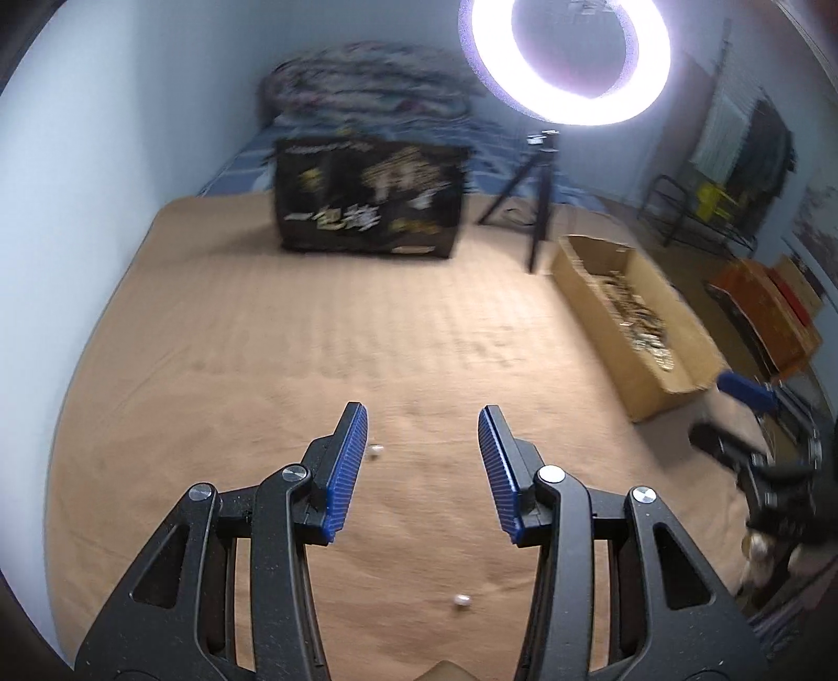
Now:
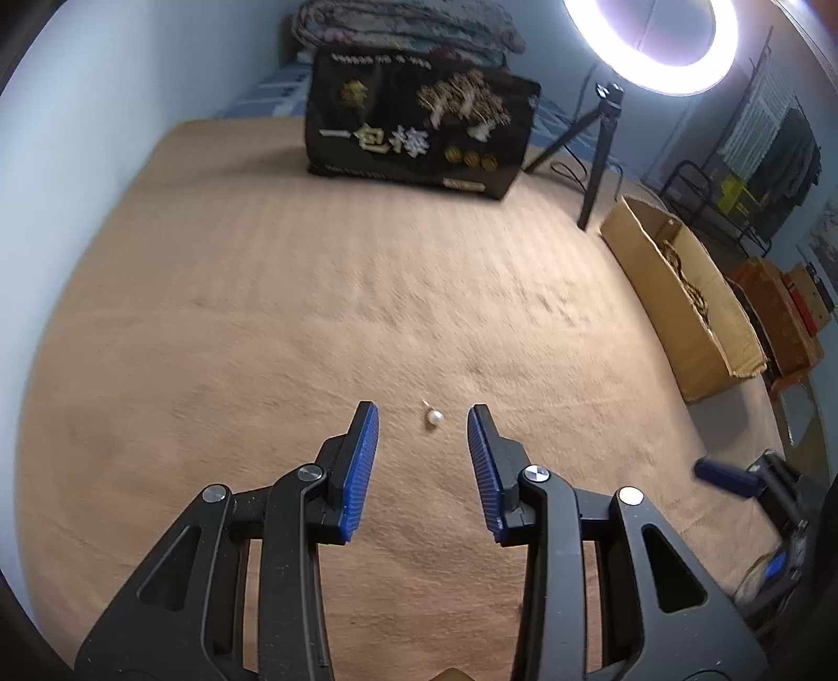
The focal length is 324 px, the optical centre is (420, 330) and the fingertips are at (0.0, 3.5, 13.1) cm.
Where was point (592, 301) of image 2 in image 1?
[530, 341]
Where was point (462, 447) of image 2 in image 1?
[401, 472]
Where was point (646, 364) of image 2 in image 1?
[584, 393]
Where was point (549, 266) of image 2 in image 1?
[487, 315]
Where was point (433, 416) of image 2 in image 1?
[375, 449]
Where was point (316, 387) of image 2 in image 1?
[287, 430]
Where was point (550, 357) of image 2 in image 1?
[480, 396]
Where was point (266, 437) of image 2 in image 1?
[250, 466]
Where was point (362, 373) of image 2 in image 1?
[322, 418]
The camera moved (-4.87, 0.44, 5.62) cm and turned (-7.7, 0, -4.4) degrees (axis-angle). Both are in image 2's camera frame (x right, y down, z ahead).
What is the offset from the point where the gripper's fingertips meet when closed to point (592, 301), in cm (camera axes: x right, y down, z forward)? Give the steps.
In image 1: (530, 341)
Lens distortion: too large to triangulate
Estimated depth ≈ 28.5 cm
Right of the camera ≈ 17.0 cm
Down from the camera ≈ -2.8 cm
Offset = (right, down, depth) − fingertips = (17.0, -2.8, 28.5) − (0.0, 3.5, 13.1) = (17.0, -6.3, 15.4) cm
Between the fingers? no
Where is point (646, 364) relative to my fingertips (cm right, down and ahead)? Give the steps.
In image 1: (584, 393)
Lens distortion: too large to triangulate
Estimated depth ≈ 25.4 cm
Right of the camera ≈ 21.8 cm
Down from the camera ≈ 3.3 cm
Offset = (right, down, depth) − fingertips = (21.8, 3.3, 25.4) − (0.0, 3.5, 13.1) = (21.8, -0.2, 12.3) cm
Between the fingers? no
